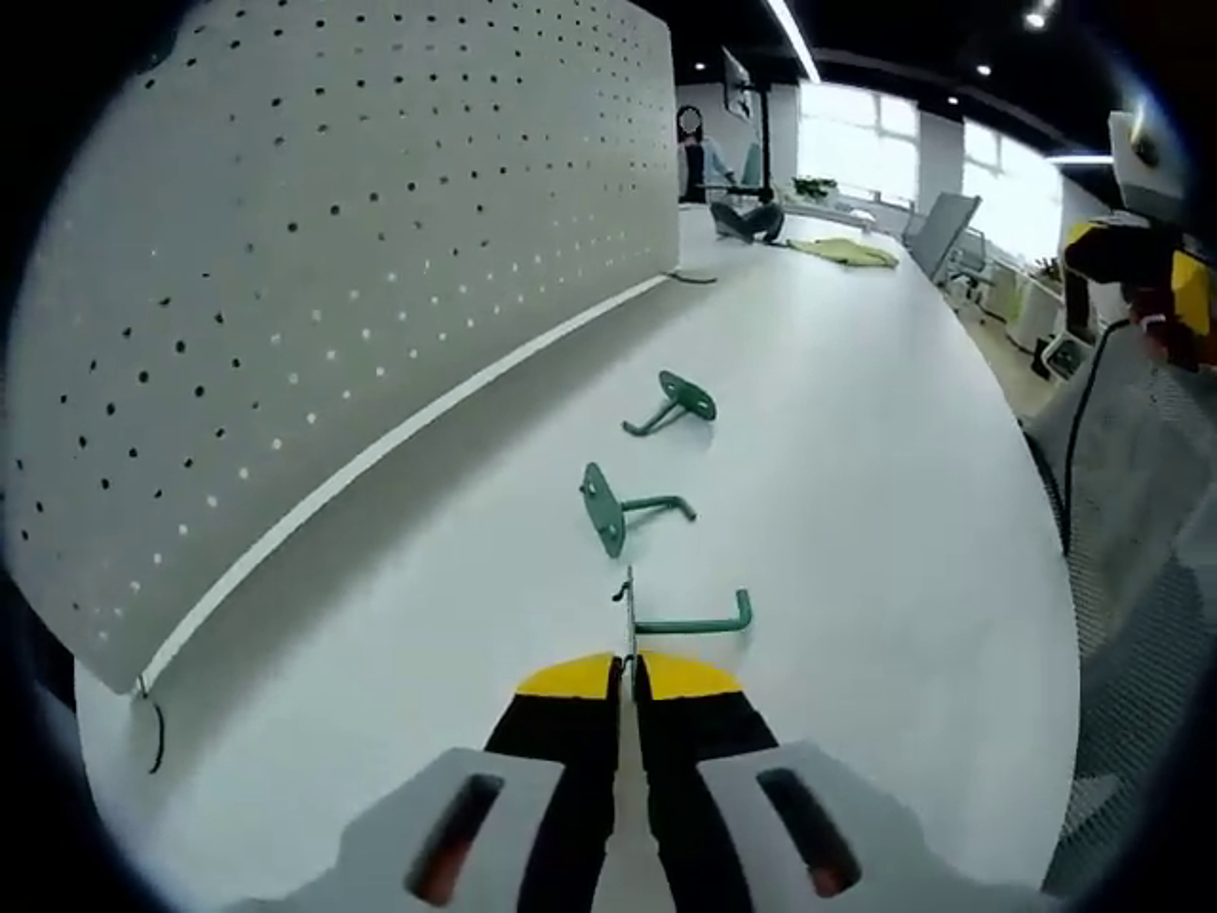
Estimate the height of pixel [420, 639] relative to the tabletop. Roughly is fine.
It's 0 centimetres up.
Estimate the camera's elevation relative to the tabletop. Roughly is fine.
It's 14 centimetres up.
